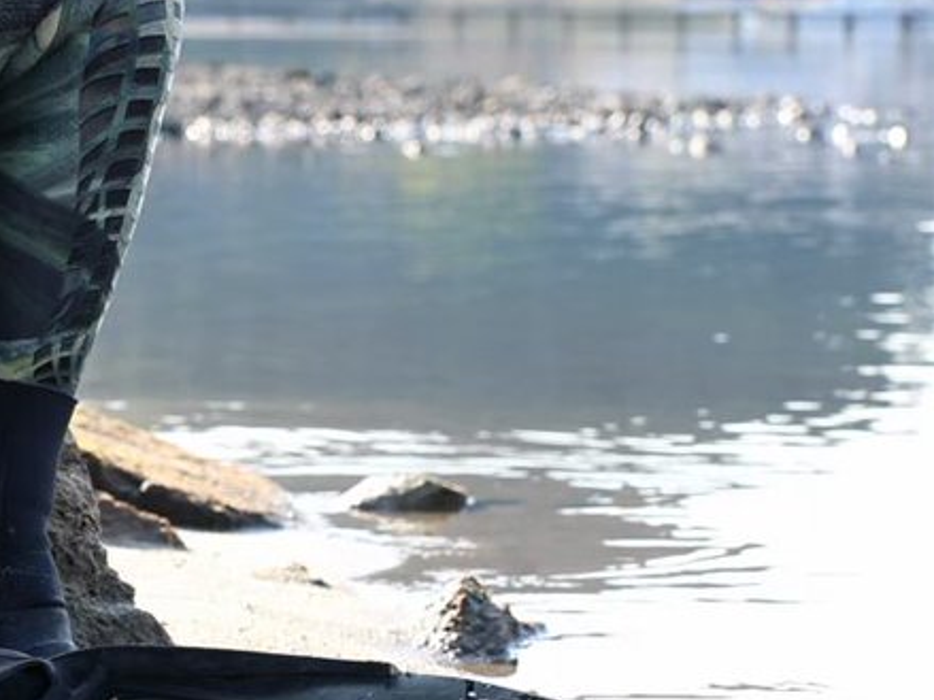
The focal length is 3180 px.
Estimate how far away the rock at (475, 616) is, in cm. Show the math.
Edges: (440, 602), (516, 662)
Physical size ≈ 18.0 cm
Size in pixels = sqrt((516 - 440)^2 + (662 - 602)^2) = 97 px
Depth = focal length * physical size / size in pixels = 3180 * 18.0 / 97 = 590.1 cm
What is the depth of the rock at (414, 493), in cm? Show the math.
Edges: (342, 500), (469, 500)
Physical size ≈ 31.3 cm
Size in pixels = 469 - 342 = 127 px
Depth = focal length * physical size / size in pixels = 3180 * 31.3 / 127 = 783.7 cm
